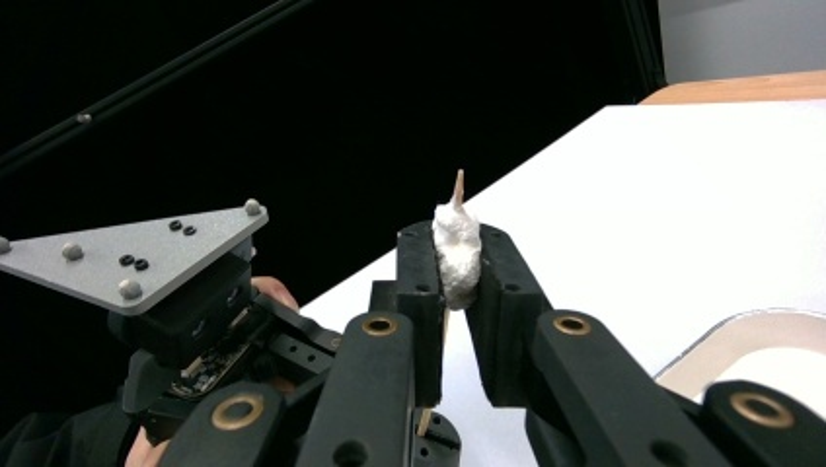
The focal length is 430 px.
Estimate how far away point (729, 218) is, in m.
0.275
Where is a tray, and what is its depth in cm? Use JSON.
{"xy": [749, 337], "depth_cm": 18.9}
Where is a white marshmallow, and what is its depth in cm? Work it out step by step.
Pixel: (454, 255)
Edges: (434, 244), (480, 236)
Span in pixels = √((480 − 434)² + (244 − 236)²) = 47 px
Physical span ≈ 1.1 cm
Depth = focal length × physical span ÷ span in pixels = 430 × 1.1 ÷ 47 = 10.1 cm
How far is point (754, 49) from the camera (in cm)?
120.4
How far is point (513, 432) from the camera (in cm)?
22.3
